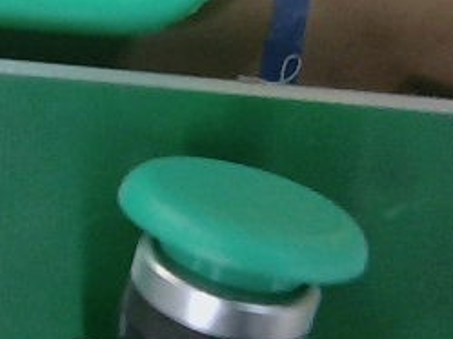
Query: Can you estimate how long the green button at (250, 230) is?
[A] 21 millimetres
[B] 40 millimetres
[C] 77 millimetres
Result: [B] 40 millimetres
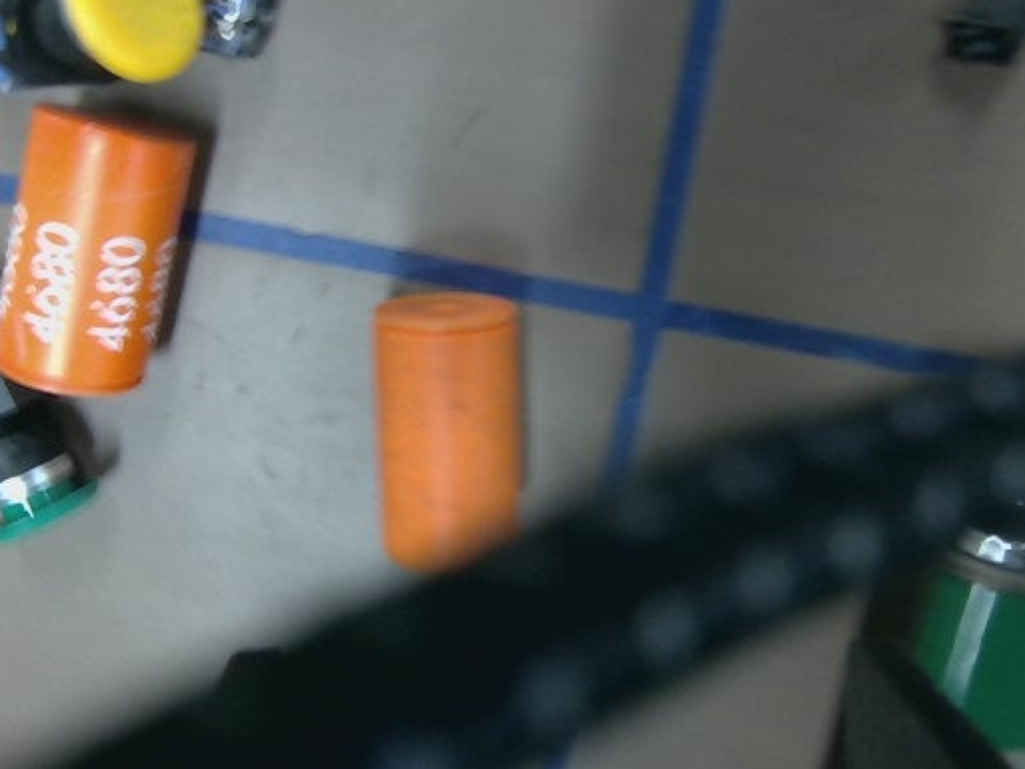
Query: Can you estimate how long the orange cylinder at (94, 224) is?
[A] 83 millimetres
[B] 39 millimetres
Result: [A] 83 millimetres
